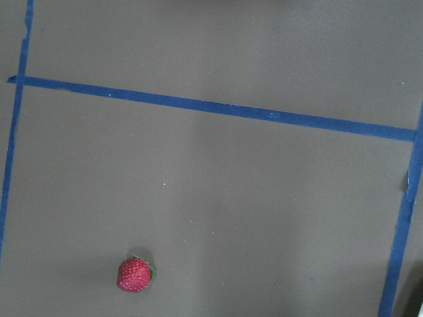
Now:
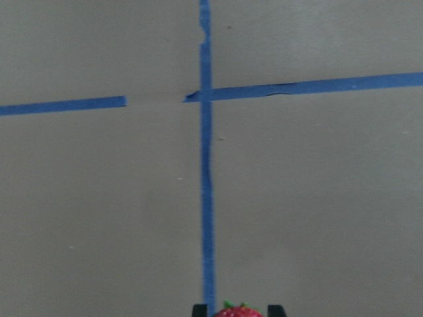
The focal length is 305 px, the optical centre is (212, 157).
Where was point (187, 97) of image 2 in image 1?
[9, 78]
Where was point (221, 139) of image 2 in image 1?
[26, 114]
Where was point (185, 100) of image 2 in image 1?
[7, 80]
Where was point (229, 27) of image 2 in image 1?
[42, 29]
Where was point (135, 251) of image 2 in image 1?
out of view
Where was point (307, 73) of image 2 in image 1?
[82, 78]
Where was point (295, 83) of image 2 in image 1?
[75, 84]
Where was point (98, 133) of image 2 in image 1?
out of view
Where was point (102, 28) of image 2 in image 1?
out of view
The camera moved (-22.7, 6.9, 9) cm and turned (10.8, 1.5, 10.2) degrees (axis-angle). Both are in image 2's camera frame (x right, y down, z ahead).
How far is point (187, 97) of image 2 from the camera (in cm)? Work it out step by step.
In image 1: (9, 78)
Lens distortion: small
With the camera's turn undone = (9, 78) rotated by (-10.8, -1.5, -10.2) degrees = (-4, 173)
Parallax in x = -4 - 187 = -191 px
Pixels from centre = -4 - 212 = -216 px
Depth = (focal length * move right - pixels from centre * move ahead) / parallax = (305 * (-22.7) - (-216) * 9) / (-191) = (-6923.5 - (-1944)) / (-191) = -4979.5 / (-191) = 26.1 cm
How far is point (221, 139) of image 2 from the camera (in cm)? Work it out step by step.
In image 1: (26, 114)
Lens distortion: small
With the camera's turn undone = (26, 114) rotated by (-10.8, -1.5, -10.2) degrees = (15, 206)
Parallax in x = 15 - 221 = -206 px
Pixels from centre = 15 - 212 = -197 px
Depth = (focal length * move right - pixels from centre * move ahead) / parallax = (305 * (-22.7) - (-197) * 9) / (-206) = (-6923.5 - (-1773)) / (-206) = -5150.5 / (-206) = 25.0 cm
